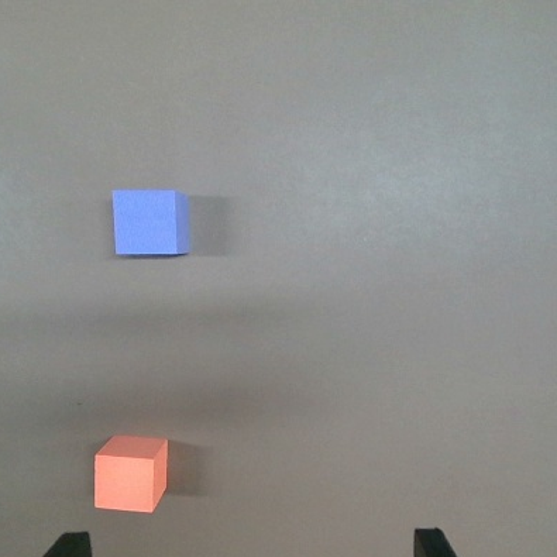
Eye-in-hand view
What vertical direction in the picture is the orange block @ (x=131, y=464) from the small sky-blue matte cube @ (x=150, y=217), up or down?
down
Is the orange block @ (x=131, y=464) skinnier than 5cm?
no
